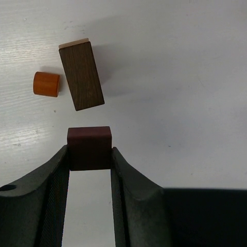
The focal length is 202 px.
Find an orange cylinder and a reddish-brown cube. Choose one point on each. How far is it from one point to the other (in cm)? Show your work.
Orange cylinder: pixel (47, 84), depth ≈ 24.9 cm
Reddish-brown cube: pixel (89, 147), depth ≈ 13.3 cm
Difference in the image plane ≈ 8.7 cm
Depth difference = 24.9 − 13.3 = 11.6 cm
Distance = √(difference in the image plane² + depth difference²) = √(8.7² + 11.6²) = 14.5 cm
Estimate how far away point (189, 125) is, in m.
0.31
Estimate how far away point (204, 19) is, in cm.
26.7
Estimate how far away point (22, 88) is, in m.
0.28
